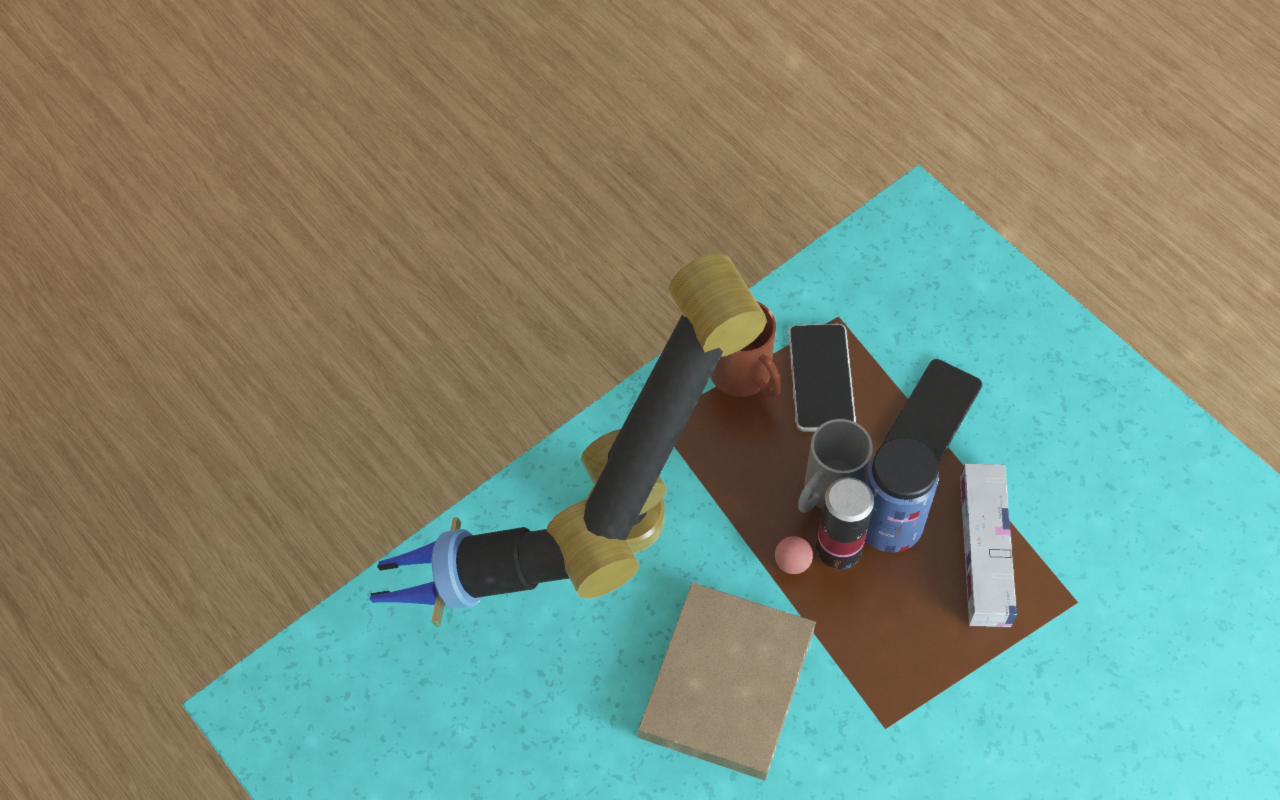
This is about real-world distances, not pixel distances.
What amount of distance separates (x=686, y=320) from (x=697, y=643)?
1.336ft

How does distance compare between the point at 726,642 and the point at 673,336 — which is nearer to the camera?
the point at 673,336

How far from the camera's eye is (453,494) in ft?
8.776

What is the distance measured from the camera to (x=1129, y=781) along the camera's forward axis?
1.827m

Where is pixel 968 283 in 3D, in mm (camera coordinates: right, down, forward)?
(412, -146, 2143)

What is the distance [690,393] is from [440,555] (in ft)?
1.029

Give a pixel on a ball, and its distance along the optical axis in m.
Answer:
(793, 555), 1.916 m

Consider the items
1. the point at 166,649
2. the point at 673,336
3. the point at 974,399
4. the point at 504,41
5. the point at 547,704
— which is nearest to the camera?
the point at 673,336

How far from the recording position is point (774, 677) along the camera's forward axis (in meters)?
1.857

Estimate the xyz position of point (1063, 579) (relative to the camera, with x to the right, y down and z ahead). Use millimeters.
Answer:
(482, 204, 1943)

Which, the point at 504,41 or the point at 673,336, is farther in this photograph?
the point at 504,41

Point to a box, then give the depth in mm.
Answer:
(727,681), 1855 mm

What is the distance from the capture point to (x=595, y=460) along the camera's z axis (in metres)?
1.868

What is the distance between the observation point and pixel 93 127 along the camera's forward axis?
9.979 ft

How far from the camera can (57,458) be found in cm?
271.3

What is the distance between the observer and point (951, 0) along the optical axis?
3.170 meters

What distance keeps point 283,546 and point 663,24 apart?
3.960ft

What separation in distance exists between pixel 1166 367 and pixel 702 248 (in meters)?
0.786

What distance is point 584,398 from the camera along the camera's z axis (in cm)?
275.8
